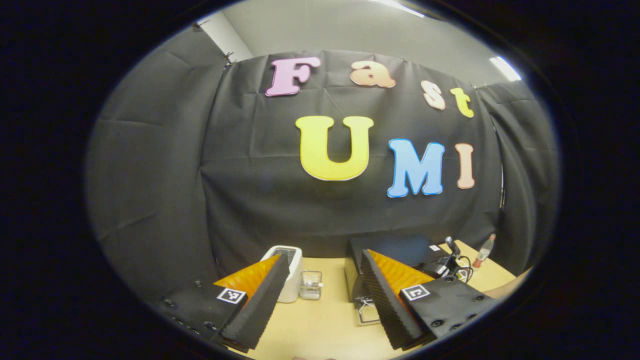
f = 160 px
Input: Under 290 mm from the camera, point (408,194)? Write 1 for yes and 0 for no.
Output: 0
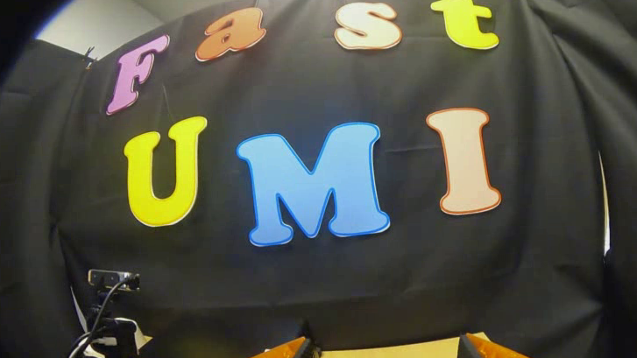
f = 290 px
Input: Under 1000 mm from the camera, point (176,205)? Write 1 for yes and 0 for no.
Output: 1
